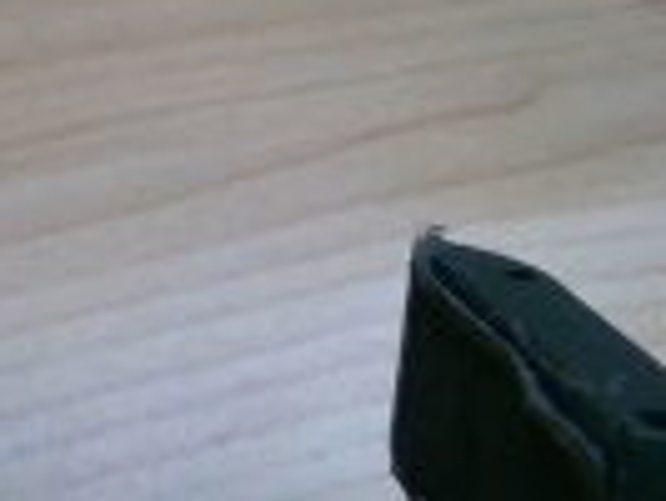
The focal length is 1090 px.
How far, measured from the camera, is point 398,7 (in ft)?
0.787

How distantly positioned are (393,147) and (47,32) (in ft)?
0.226

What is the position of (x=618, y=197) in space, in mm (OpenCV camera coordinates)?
(51, -10, 225)

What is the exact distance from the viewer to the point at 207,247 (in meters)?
0.184

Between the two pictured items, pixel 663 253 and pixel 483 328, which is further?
pixel 663 253

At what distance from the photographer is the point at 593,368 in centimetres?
8.5

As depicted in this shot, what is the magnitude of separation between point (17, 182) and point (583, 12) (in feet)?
0.450

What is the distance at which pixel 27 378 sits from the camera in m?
0.158

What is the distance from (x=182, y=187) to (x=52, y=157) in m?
0.023

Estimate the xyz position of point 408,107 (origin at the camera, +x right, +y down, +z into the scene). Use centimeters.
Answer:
(1.3, -2.8, 22.2)

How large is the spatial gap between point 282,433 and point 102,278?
3.7cm

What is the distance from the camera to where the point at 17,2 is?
0.204 metres

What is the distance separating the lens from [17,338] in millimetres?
161

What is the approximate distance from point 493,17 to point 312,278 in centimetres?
8.8

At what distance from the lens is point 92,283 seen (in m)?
0.172

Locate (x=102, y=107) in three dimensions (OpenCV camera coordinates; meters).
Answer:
(-0.042, -0.026, 0.195)

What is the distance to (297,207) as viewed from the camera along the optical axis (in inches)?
7.74

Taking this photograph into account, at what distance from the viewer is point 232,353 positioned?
174 millimetres

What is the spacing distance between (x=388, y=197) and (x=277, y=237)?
0.025 m
